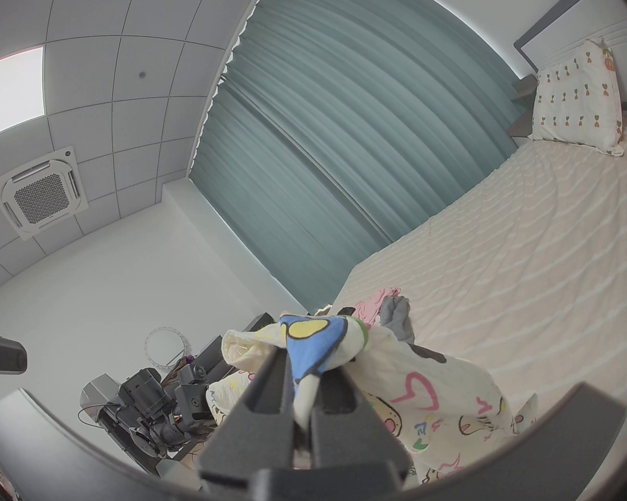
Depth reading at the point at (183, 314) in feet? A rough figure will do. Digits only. 7
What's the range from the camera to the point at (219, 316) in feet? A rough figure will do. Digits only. 8
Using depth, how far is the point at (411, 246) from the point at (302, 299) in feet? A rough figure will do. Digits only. 6
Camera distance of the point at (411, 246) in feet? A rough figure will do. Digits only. 4
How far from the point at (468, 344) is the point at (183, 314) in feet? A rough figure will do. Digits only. 9
